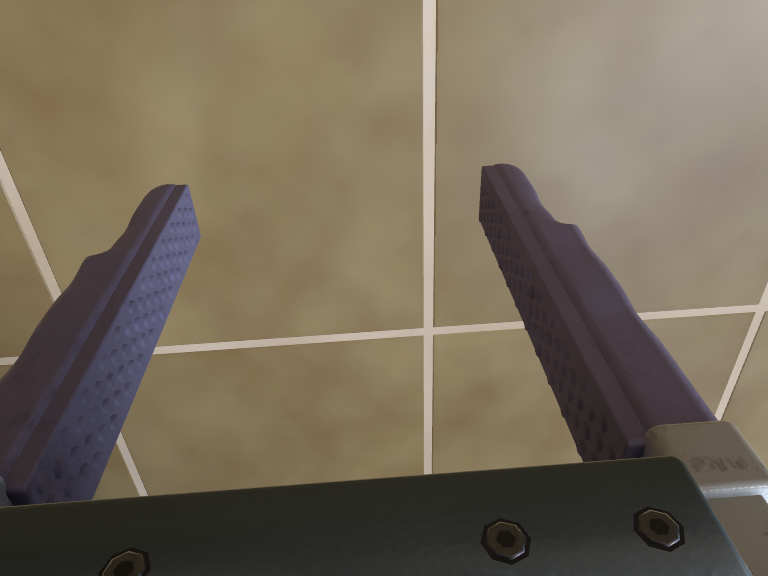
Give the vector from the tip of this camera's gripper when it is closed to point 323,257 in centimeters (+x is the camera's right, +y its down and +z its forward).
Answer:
(-4.0, -0.2, 34.1)

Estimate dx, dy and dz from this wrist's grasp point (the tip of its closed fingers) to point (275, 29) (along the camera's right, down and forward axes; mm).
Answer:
(-62, -155, 236)

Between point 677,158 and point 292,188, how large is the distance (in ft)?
1.035

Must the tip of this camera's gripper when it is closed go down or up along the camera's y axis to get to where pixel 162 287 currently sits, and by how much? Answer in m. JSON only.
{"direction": "down", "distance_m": 0.025}

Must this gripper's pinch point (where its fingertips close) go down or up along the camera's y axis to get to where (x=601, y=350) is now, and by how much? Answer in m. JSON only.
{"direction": "down", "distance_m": 0.035}

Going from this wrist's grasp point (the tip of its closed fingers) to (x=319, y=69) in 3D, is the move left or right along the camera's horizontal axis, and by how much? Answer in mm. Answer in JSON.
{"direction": "left", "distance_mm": 34}

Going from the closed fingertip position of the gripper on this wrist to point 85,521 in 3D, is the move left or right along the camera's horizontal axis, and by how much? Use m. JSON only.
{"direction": "left", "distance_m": 0.018}

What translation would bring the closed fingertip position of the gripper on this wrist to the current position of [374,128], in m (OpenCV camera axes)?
(0.006, -0.098, 0.280)

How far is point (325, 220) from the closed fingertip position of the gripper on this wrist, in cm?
32.5

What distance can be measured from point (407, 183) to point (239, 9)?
17.5 centimetres

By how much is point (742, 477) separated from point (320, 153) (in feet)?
1.359

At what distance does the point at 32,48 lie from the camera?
399 millimetres

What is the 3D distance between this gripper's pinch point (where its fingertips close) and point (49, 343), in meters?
0.086

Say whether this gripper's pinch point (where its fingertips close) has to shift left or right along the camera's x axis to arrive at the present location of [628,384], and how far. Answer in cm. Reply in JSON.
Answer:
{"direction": "right", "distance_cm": 5.0}

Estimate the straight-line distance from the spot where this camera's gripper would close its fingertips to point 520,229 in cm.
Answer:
5.7

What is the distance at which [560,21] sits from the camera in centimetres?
41.1

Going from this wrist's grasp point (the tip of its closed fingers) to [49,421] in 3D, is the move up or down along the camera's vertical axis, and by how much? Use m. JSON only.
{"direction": "down", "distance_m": 0.045}

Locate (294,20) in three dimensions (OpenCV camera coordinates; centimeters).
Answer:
(-6.2, -18.4, 40.0)

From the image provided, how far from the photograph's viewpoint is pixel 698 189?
0.492m

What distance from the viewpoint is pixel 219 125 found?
0.437 m
